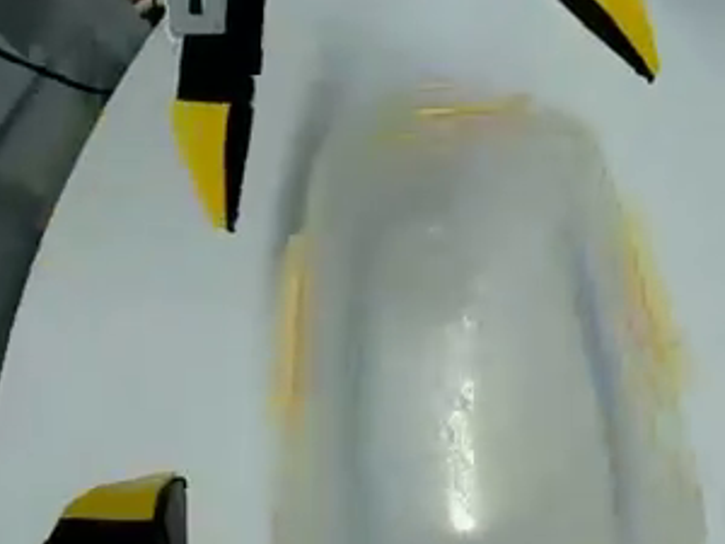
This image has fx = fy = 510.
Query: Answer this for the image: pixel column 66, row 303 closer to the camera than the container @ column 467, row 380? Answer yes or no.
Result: no
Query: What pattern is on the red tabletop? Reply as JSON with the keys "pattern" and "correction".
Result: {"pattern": null, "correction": "The tabletop is white, not red, and it looks plain."}
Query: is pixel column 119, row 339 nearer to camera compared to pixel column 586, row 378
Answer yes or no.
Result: no
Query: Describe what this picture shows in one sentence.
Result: A blurry, see-through container with yellowish patches along its rim sits on a white surface, with black and yellow gripper fingers reaching in from the edges.
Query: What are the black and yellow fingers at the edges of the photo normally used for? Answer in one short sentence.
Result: They are used for grasping and holding objects.
